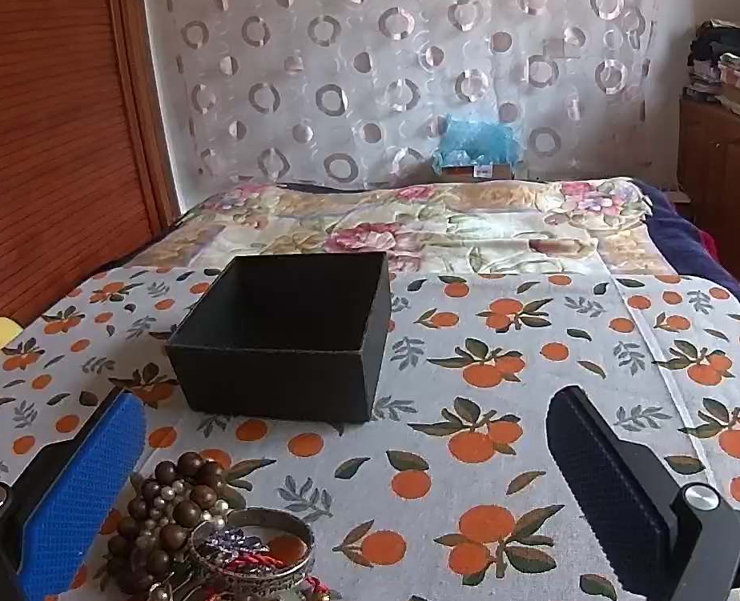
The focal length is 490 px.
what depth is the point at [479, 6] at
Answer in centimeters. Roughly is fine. About 178 centimeters.
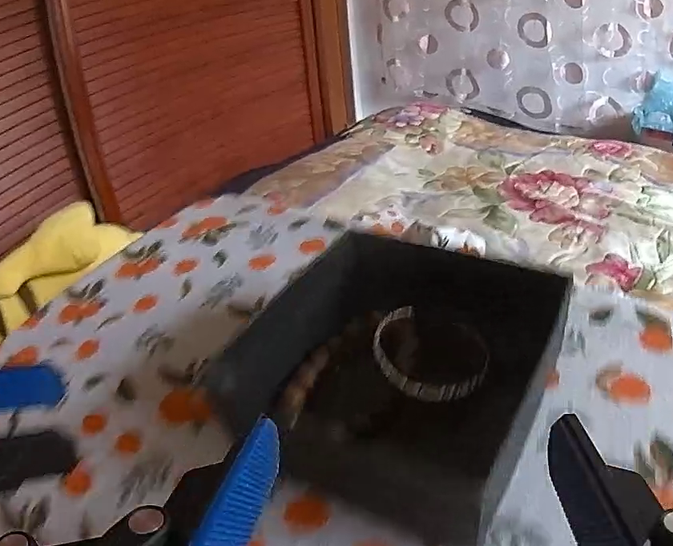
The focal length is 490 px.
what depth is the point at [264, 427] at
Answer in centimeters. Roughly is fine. About 11 centimeters.
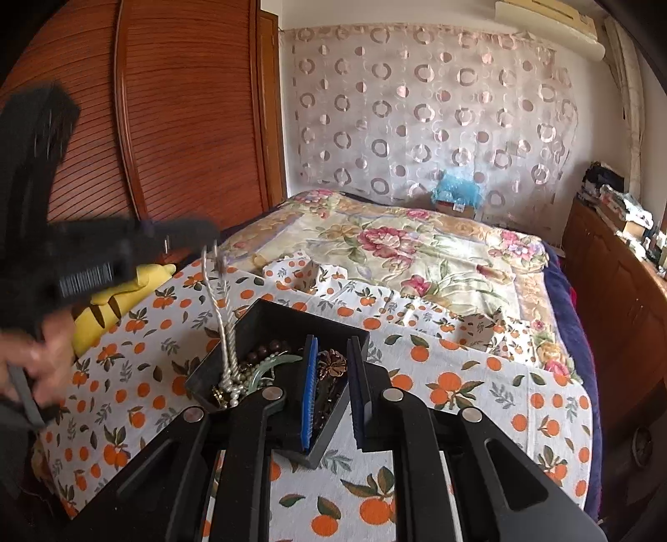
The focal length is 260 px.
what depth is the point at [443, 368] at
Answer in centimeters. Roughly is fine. About 25 centimeters.
